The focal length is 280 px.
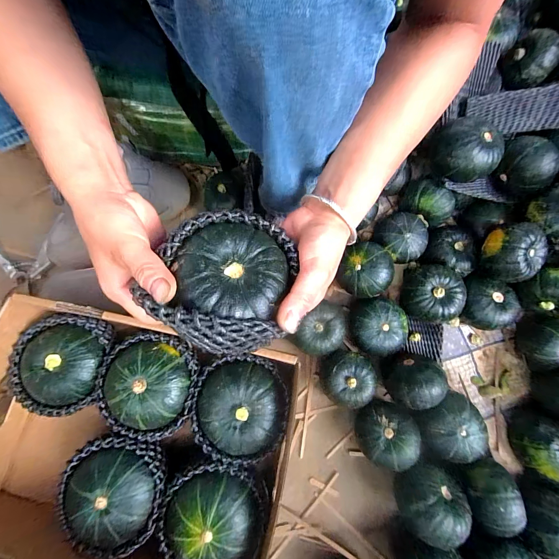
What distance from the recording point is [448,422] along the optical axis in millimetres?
405

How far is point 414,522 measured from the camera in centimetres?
36.4

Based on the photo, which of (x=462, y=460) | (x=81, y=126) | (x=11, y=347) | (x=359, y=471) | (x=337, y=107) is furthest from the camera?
(x=359, y=471)

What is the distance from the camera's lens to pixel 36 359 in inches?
12.65

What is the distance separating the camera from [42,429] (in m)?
0.381

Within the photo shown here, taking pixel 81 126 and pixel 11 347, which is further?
pixel 11 347

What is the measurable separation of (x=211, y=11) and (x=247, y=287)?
6.09 inches

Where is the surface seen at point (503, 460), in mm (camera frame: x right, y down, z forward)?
(348, 281, 430)

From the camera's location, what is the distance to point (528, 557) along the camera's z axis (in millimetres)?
378

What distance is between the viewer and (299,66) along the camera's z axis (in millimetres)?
144

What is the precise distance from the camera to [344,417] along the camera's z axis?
0.465 m

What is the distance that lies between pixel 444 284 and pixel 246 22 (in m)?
0.424

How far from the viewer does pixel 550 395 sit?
433 mm

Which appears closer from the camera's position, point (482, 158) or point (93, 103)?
point (93, 103)

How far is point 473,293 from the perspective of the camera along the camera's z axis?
0.456m

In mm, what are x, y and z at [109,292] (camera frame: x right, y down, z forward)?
(-144, 11, 236)

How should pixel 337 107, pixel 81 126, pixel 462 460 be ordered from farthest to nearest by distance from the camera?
pixel 462 460, pixel 81 126, pixel 337 107

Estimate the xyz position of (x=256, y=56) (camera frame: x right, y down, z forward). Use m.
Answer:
(-0.011, -0.110, 0.136)

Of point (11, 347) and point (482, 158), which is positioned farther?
point (482, 158)

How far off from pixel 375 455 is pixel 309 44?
473mm

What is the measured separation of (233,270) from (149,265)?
0.061 metres

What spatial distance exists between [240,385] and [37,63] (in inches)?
13.25

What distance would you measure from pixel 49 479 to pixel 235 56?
54.4cm
